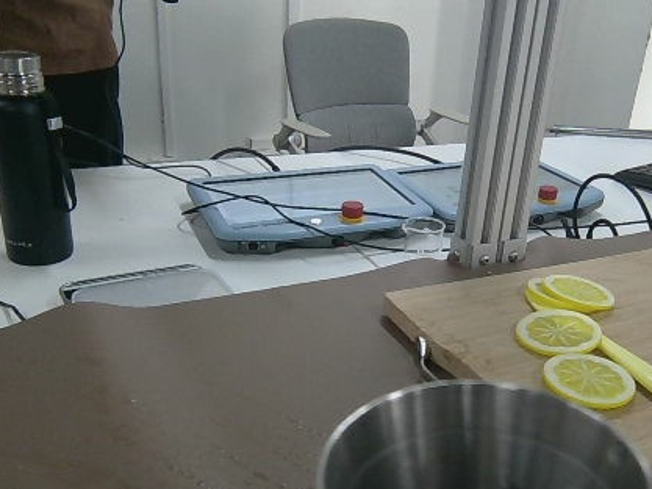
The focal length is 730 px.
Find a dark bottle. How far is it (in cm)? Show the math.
Pixel: (36, 194)
Opposite edges: (13, 52), (46, 262)
Span in the image = sqrt((46 - 13)^2 + (262 - 52)^2) = 213 px
Actual span ≈ 22.7 cm
Distance = focal length * actual span / span in the image = 730 * 22.7 / 213 = 77.8 cm
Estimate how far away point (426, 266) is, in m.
0.644
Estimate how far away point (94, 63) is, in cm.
131.5
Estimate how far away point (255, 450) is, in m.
0.409
